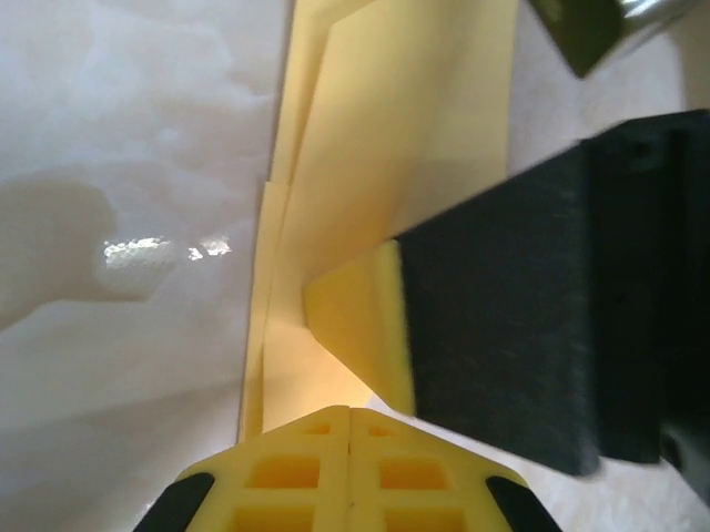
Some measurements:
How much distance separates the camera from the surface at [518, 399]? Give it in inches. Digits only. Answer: 2.8
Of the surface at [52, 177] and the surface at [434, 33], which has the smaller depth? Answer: surface at [52, 177]
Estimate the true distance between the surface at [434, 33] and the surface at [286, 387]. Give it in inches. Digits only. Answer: 4.6
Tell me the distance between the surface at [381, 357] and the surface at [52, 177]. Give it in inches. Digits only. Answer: 2.8
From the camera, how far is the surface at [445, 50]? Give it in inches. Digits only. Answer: 5.6
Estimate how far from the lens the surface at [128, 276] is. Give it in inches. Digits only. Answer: 3.5
